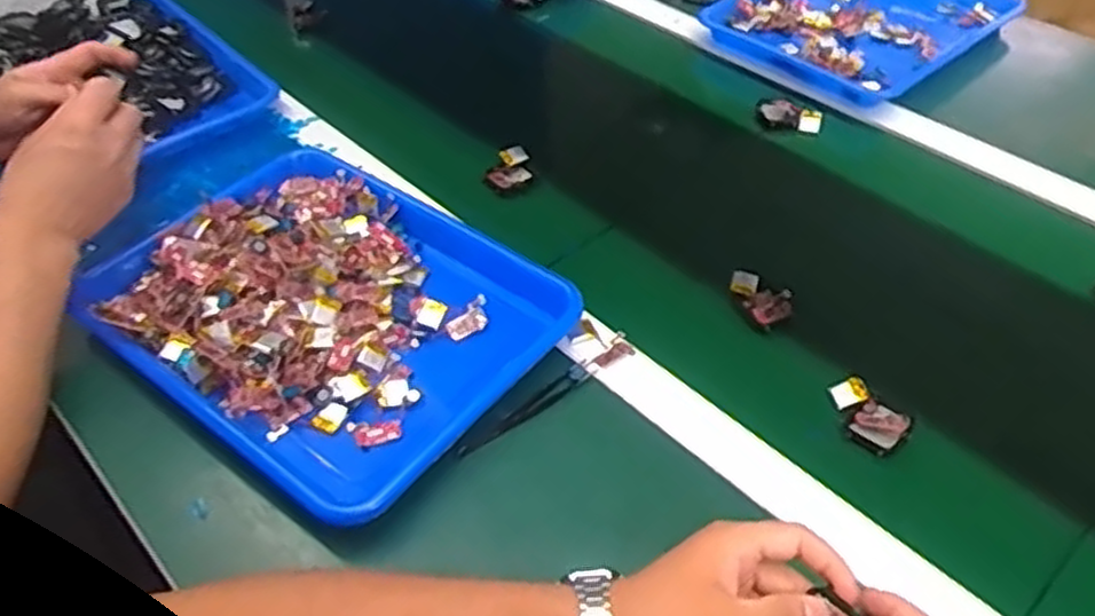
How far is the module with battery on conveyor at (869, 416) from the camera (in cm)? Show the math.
Opposite edges: (828, 387), (901, 444)
True span parallel to the image plane ~ 6.5 cm
Span in the image = sqrt((901 - 828)**2 + (444 - 387)**2) = 93 px
Focal length ~ 840 px
Distance from the camera = focal length * true span / span in the image = 840 * 6.5 / 93 = 58.7 cm
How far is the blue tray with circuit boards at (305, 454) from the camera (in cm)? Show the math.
Opposite edges: (117, 254), (405, 490)
True span parallel to the image plane ~ 28.7 cm
Span in the image = sqrt((405 - 117)**2 + (490 - 254)**2) = 372 px
Distance from the camera = focal length * true span / span in the image = 840 * 28.7 / 372 = 64.8 cm
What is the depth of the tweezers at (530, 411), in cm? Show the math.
Opposite edges: (460, 457), (589, 363)
True span parallel to the image plane ~ 11.4 cm
Span in the image = sqrt((589 - 460)**2 + (457 - 363)**2) = 160 px
Distance from the camera = focal length * true span / span in the image = 840 * 11.4 / 160 = 59.9 cm
